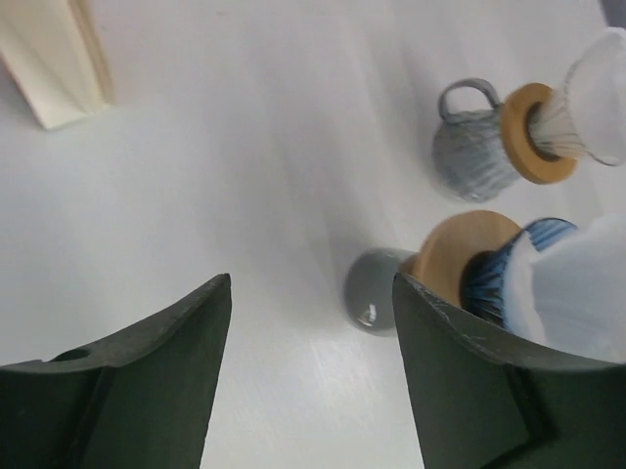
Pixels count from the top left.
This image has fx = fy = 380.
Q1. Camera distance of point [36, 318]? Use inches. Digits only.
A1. 10.9

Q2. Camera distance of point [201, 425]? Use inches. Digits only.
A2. 4.4

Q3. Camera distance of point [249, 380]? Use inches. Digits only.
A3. 13.1

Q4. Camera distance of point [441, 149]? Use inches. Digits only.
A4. 16.5

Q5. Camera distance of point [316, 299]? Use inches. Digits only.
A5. 14.4

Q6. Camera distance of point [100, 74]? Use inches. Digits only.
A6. 11.3

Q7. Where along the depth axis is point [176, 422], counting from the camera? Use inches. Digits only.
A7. 3.6

